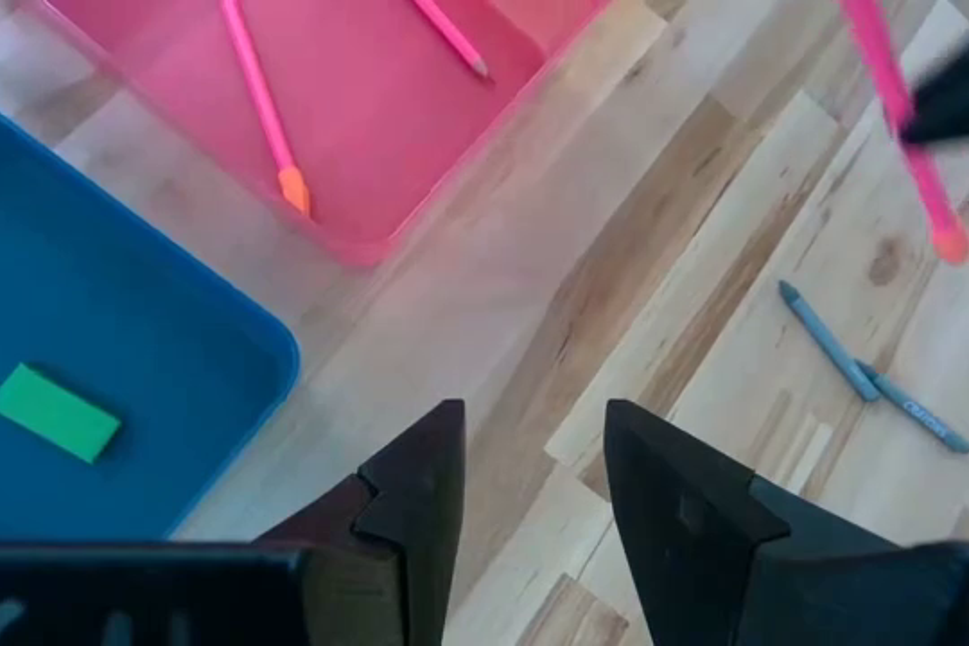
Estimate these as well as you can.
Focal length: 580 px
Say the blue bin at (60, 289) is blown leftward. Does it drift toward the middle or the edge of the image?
the edge

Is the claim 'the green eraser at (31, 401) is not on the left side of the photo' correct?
no

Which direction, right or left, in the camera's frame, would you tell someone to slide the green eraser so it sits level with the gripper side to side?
right

